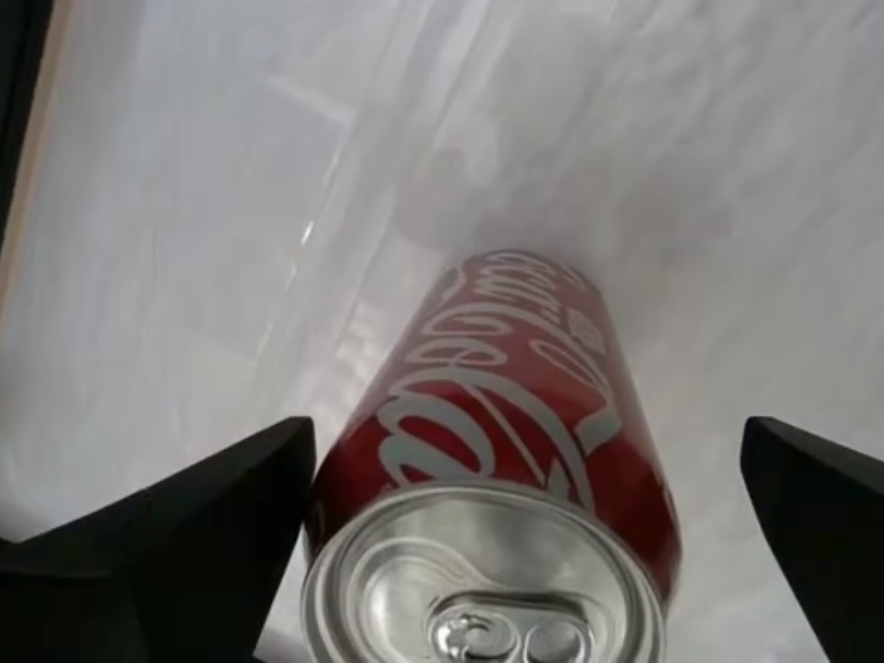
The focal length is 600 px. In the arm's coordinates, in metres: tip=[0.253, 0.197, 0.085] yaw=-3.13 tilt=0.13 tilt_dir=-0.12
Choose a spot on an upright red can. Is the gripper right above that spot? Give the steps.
Upright red can: pixel (509, 468)
Going straight down, the gripper lands at: (522, 441)
Offset right in the picture ≈ -0.001 m
Offset up in the picture ≈ 0.008 m (measured in the arm's xy plane; from this camera angle, the point appears below the landing spot)
Picture right, in the arm's axes = (cos(yaw), sin(yaw)) = (cos(-3.13), sin(-3.13)) = (-1.000, -0.012)
Picture up, in the arm's axes = (-sin(yaw), cos(yaw)) = (0.012, -1.000)
Move = offset right × picture right + offset up × picture up = -0.001 × (-1.000, -0.012) + 0.008 × (0.012, -1.000) = (0.001, -0.008) m
Target = tip + move = (0.253, 0.197) + (0.001, -0.008) = (0.254, 0.189) m
Distance to move = √(0.001² + (-0.008)²) = 0.008 m
Lined up (within 0.02 m)? 0.008 < 0.02, so yes
